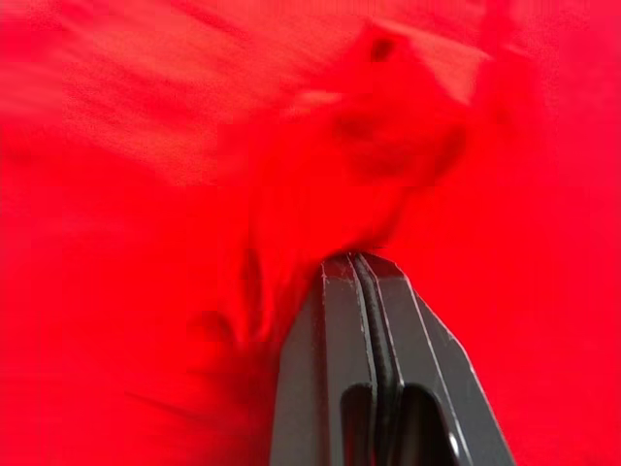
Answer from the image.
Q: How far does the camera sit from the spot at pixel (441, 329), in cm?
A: About 6.7 centimeters.
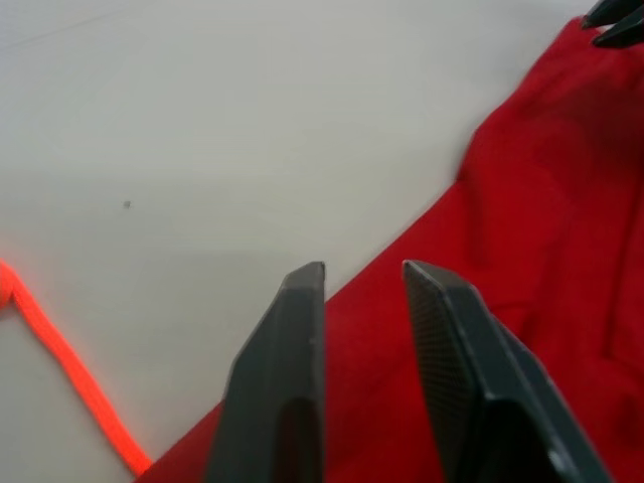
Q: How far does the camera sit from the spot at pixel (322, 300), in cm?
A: About 7.5 centimeters.
